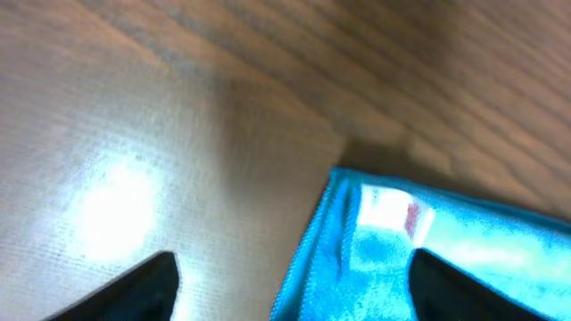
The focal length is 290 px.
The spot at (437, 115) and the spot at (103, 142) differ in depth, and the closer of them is the spot at (103, 142).
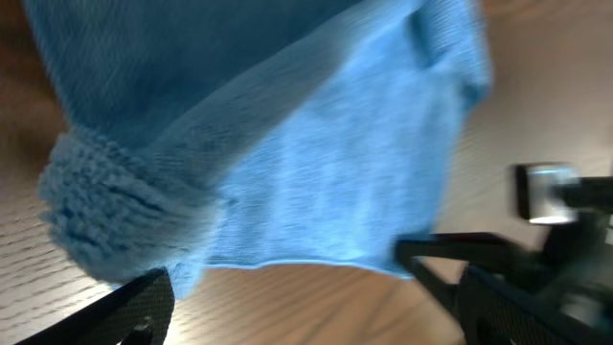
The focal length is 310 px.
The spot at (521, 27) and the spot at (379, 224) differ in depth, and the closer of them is the spot at (379, 224).
